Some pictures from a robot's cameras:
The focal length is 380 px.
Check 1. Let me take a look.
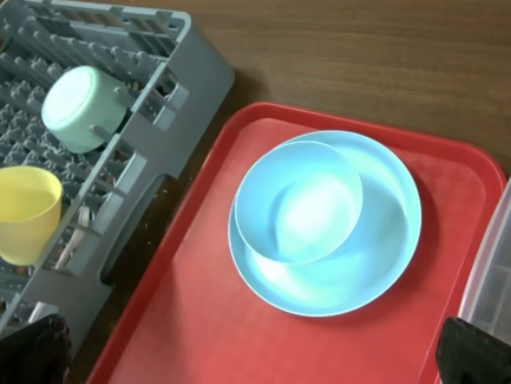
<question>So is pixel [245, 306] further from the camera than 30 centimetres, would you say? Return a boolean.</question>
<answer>true</answer>
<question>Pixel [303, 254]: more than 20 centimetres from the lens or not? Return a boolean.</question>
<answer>true</answer>
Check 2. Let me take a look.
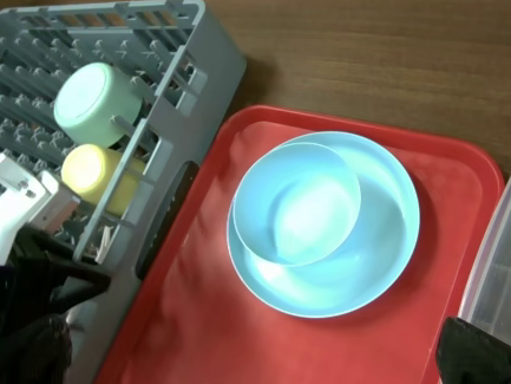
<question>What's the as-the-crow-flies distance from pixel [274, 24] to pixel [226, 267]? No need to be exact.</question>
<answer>From pixel [274, 24] to pixel [226, 267] it is 33 centimetres.</answer>
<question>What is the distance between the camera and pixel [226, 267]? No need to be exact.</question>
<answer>Pixel [226, 267] sits 40 centimetres from the camera.</answer>
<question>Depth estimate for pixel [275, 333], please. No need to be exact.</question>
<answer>Pixel [275, 333] lies at roughly 36 centimetres from the camera.</answer>
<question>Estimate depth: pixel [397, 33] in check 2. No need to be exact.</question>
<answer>Relative to the camera, pixel [397, 33] in check 2 sits at a depth of 43 centimetres.</answer>
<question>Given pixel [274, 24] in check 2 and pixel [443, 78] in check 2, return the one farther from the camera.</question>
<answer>Comparing how far pixel [274, 24] in check 2 and pixel [443, 78] in check 2 are from the camera, the farther is pixel [274, 24] in check 2.</answer>
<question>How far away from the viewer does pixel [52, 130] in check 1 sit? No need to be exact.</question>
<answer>As far as I can tell, pixel [52, 130] in check 1 is 48 centimetres from the camera.</answer>
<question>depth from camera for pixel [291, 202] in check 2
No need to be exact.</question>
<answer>The scene depth at pixel [291, 202] in check 2 is 40 centimetres.</answer>
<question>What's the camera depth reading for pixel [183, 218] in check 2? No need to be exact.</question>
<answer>As far as I can tell, pixel [183, 218] in check 2 is 44 centimetres from the camera.</answer>
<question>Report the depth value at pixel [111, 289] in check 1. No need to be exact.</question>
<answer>The distance from the camera to pixel [111, 289] in check 1 is 45 centimetres.</answer>
